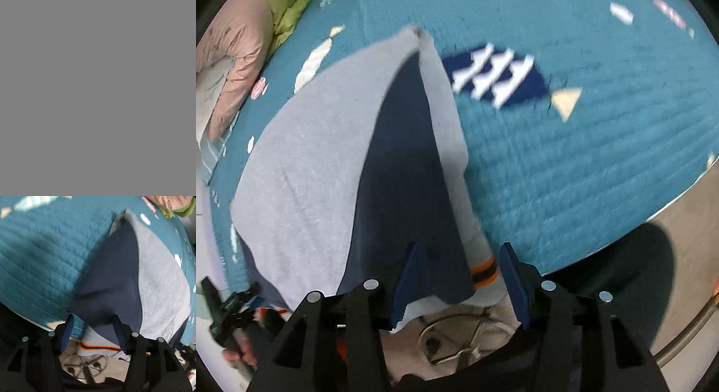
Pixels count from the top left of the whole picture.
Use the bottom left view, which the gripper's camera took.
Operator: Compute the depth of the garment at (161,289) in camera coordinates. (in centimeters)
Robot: roughly 17.2 centimeters
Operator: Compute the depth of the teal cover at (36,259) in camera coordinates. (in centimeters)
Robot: roughly 10.4 centimeters
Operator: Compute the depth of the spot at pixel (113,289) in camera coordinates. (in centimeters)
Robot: roughly 13.3 centimeters
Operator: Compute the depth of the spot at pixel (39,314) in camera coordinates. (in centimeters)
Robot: roughly 11.4 centimeters
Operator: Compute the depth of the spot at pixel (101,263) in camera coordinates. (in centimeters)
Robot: roughly 12.8 centimeters
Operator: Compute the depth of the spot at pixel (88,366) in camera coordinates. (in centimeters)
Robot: roughly 45.7 centimeters
